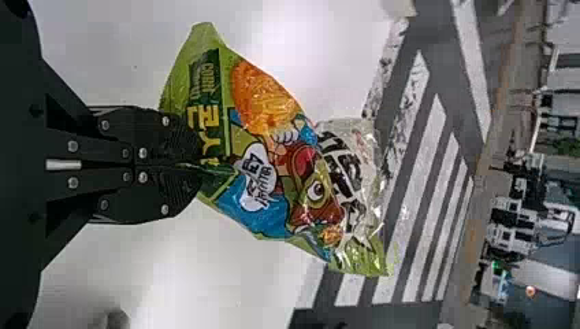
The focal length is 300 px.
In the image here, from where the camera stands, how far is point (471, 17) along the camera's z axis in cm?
360.6

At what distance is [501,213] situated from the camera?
767.3cm

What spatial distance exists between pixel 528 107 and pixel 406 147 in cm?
531.0

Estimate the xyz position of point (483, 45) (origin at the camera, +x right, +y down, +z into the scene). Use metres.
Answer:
(2.777, -1.723, 4.331)

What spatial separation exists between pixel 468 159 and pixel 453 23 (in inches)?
98.85

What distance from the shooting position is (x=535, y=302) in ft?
35.458

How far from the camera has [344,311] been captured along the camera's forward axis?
2394mm

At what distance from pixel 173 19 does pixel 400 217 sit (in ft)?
9.803

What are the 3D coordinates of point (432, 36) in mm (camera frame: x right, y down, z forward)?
(1307, -1199, 2791)

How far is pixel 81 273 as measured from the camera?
0.862 ft

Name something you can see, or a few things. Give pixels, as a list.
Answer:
- green snack bag (274, 165)

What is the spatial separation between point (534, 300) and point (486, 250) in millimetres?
5193

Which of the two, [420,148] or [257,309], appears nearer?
[257,309]

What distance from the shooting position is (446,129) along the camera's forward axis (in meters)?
3.649

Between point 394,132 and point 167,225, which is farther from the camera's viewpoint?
point 394,132

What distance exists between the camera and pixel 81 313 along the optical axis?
0.269 metres

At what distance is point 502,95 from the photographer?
576.7 centimetres

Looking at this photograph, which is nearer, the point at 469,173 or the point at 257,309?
the point at 257,309
